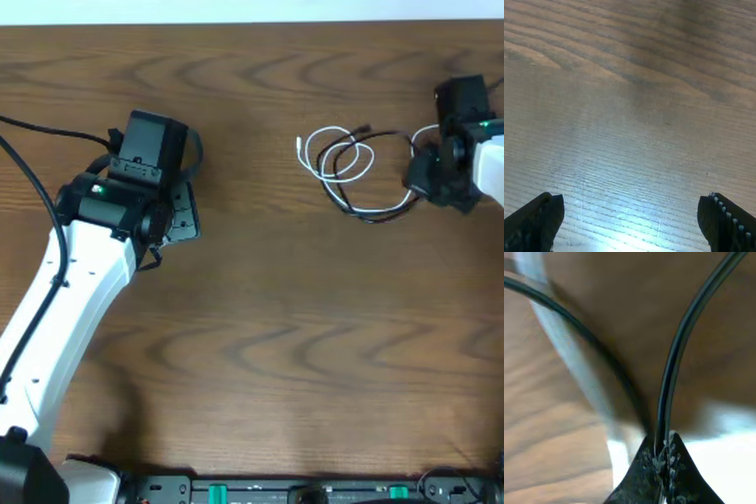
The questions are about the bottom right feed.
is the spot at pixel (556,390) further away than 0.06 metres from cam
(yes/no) Yes.
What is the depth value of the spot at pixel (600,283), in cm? 9.7 centimetres.
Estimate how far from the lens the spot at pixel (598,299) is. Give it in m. 0.099 metres.
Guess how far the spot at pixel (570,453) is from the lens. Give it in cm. 12.7 centimetres.
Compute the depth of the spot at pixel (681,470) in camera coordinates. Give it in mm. 66 millimetres.
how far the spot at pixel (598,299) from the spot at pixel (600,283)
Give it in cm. 0.7 centimetres.
